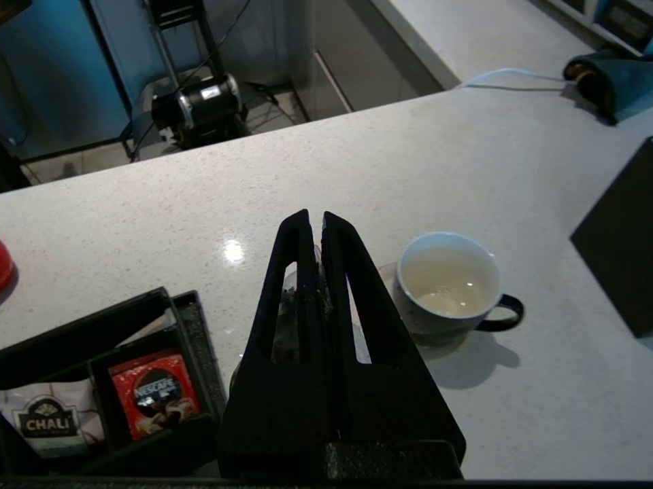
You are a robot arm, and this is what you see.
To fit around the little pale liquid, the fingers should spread 0.080m.
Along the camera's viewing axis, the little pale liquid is 0.408m out.
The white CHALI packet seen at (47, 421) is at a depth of 0.377m.
